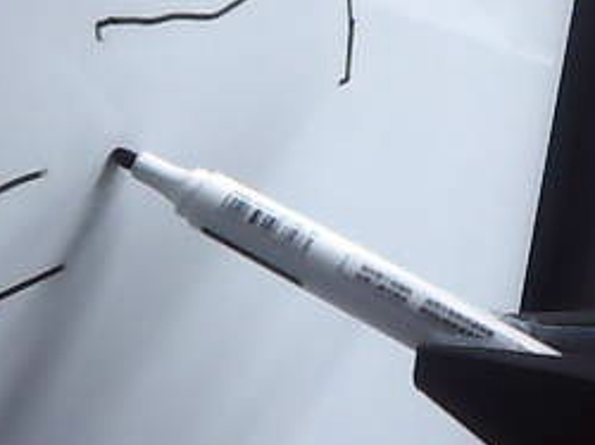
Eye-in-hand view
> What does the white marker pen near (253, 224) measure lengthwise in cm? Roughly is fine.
10
